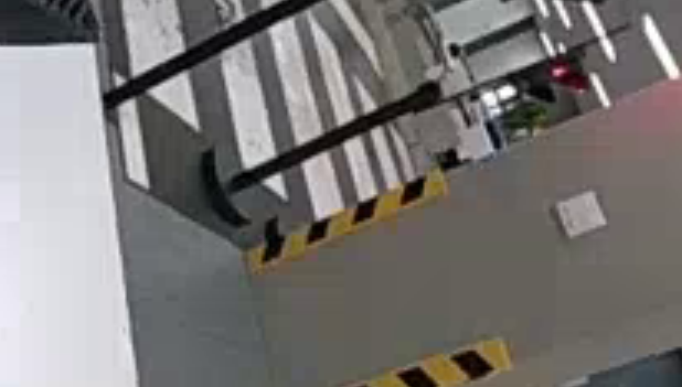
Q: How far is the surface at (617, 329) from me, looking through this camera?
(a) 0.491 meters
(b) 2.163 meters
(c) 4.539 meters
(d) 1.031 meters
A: b
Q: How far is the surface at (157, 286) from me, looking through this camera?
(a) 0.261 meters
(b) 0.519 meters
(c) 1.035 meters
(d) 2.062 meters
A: d
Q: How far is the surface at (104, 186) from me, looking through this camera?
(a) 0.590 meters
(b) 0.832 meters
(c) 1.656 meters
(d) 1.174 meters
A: a
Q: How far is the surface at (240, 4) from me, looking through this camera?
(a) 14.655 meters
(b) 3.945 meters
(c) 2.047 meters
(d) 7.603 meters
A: b
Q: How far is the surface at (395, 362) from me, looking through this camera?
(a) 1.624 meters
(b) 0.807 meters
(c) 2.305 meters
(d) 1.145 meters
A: c
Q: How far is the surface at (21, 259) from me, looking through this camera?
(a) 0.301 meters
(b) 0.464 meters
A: b
